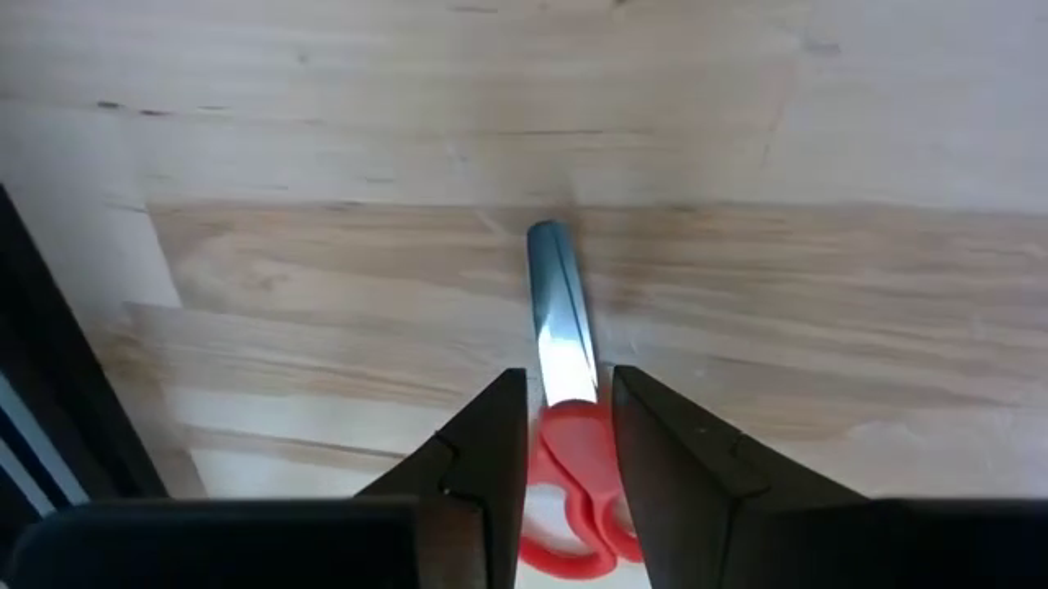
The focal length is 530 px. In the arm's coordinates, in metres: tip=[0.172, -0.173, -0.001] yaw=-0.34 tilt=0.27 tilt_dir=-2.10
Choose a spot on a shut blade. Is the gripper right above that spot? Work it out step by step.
Shut blade: pixel (554, 311)
Going straight down, the gripper lands at: (575, 369)
Offset right in the picture ≈ -0.006 m
Offset up in the picture ≈ 0.013 m
Picture right, in the arm's axes = (cos(yaw), sin(yaw)) = (cos(-0.34), sin(-0.34)) = (0.943, -0.333)
Picture up, in the arm's axes = (-sin(yaw), cos(yaw)) = (0.333, 0.943)
Move = offset right × picture right + offset up × picture up = -0.006 × (0.943, -0.333) + 0.013 × (0.333, 0.943) = (-0.001, 0.014) m
Goal = tip + move = (0.172, -0.173) + (-0.001, 0.014) = (0.171, -0.159) m
Length of the move = √((-0.001)² + 0.014²) = 0.014 m
Lined up (within 0.02 m)? 0.014 < 0.02, so yes
